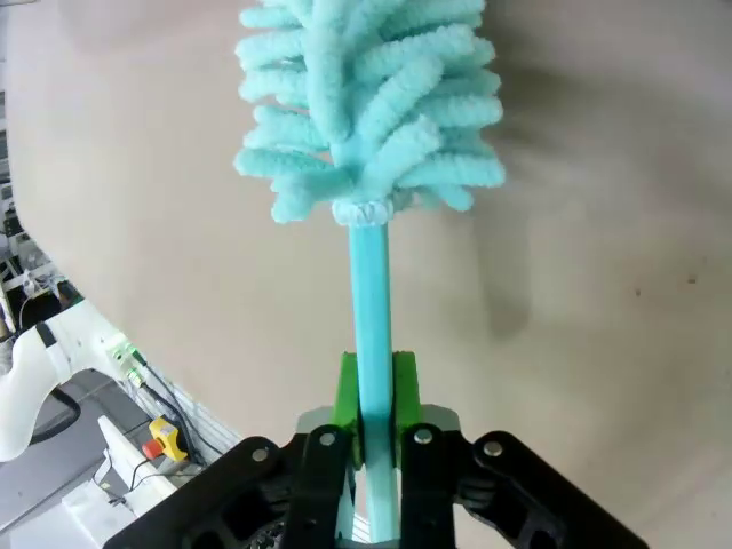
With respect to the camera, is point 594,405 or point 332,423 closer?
point 332,423

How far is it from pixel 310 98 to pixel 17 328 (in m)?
2.417

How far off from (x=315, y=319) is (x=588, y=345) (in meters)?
0.159

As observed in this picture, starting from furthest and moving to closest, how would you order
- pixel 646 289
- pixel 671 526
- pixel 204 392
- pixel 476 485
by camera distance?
pixel 204 392 → pixel 671 526 → pixel 646 289 → pixel 476 485

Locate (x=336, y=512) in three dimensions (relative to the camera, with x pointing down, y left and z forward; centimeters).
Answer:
(4.9, 0.7, 7.9)

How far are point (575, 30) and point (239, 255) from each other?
235mm

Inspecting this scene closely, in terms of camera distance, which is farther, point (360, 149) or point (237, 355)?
point (237, 355)

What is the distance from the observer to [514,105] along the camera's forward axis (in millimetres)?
150

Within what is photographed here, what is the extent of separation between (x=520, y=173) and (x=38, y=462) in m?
4.171

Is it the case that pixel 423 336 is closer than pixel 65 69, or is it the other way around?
pixel 423 336

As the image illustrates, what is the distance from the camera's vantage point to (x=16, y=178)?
0.538m

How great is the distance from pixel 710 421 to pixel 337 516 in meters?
0.189

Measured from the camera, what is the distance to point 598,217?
149mm

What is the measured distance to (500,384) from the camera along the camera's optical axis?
8.01 inches

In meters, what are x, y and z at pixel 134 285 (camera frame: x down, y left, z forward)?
(0.002, 0.238, 0.378)

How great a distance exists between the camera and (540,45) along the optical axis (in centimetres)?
13.4

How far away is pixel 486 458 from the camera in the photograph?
0.093 meters

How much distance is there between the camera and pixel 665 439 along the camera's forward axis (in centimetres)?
16.2

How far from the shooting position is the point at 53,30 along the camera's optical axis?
318mm

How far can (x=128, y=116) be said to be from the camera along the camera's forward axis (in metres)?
0.285

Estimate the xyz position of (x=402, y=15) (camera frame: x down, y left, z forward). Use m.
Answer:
(-0.067, -0.009, 0.089)

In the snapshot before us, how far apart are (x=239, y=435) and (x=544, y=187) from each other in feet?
1.152

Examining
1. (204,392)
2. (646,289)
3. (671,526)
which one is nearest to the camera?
(646,289)
